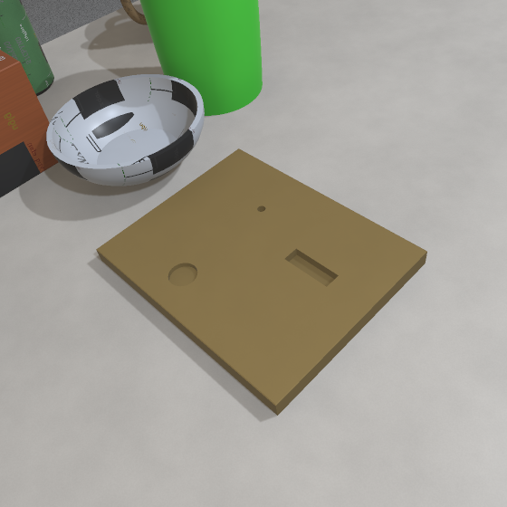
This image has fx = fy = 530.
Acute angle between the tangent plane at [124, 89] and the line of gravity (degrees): 12 deg
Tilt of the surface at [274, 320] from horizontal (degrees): 0 deg
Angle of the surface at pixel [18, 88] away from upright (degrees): 0 deg
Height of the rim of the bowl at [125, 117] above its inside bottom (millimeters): 36mm
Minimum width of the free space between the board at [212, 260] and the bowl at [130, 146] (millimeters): 17mm
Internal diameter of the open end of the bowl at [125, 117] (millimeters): 115mm
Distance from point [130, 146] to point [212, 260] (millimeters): 159mm
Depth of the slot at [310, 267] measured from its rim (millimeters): 6mm
